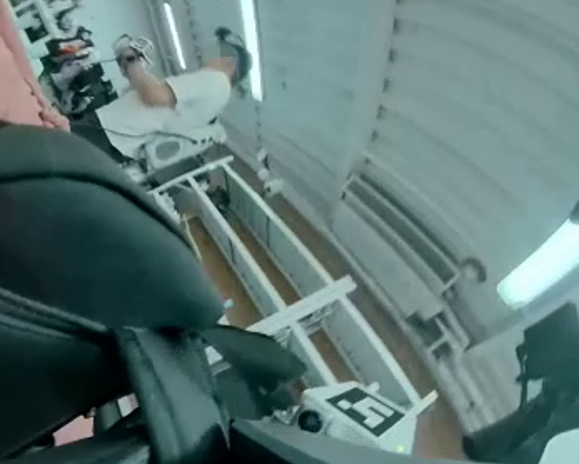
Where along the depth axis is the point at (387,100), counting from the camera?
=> 212 centimetres
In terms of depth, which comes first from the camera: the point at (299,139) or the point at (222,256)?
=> the point at (222,256)
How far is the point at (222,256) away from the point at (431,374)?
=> 247 centimetres
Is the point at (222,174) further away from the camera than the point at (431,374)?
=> yes
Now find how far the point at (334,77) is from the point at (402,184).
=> 116 centimetres
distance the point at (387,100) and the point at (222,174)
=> 184 centimetres
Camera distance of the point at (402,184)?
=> 235 centimetres
